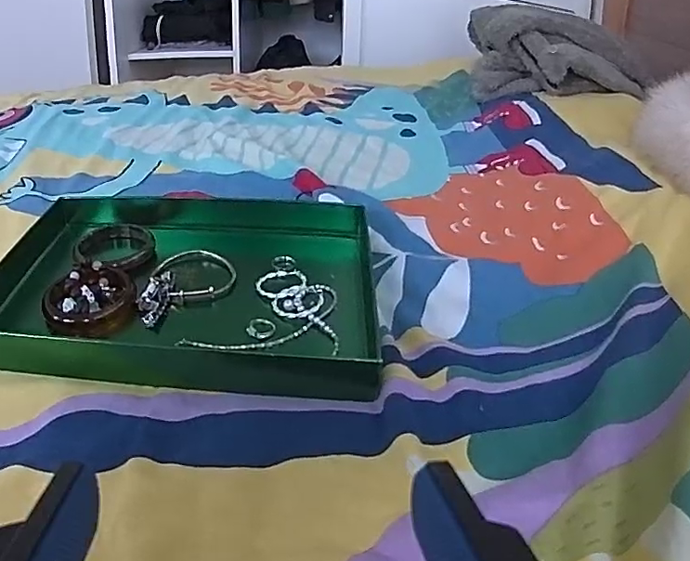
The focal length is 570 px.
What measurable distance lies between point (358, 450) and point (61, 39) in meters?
2.190

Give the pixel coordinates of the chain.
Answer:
(297,300)

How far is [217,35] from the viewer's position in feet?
5.502

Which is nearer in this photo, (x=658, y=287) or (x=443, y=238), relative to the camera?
(x=658, y=287)

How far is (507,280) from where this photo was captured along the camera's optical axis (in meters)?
0.450

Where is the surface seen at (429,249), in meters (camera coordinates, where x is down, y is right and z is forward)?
(-0.027, 0.074, 0.497)

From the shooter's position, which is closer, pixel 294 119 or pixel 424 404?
pixel 424 404

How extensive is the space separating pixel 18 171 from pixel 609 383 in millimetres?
713

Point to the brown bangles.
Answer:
(88, 305)

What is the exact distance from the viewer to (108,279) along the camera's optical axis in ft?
1.409

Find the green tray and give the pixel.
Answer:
(162, 365)

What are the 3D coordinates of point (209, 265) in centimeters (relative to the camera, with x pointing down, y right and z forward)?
(-1.3, -11.5, 47.5)

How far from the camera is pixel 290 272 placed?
0.467 metres

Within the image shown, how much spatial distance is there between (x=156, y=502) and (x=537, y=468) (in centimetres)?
21.1

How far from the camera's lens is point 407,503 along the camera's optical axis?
282 mm

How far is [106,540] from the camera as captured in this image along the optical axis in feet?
0.813

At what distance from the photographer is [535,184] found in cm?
57.9

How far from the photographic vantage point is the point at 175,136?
75.9 centimetres

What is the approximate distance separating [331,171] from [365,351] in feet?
1.075

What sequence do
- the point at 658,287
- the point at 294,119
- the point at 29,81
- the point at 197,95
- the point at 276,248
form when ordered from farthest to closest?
the point at 29,81
the point at 197,95
the point at 294,119
the point at 276,248
the point at 658,287
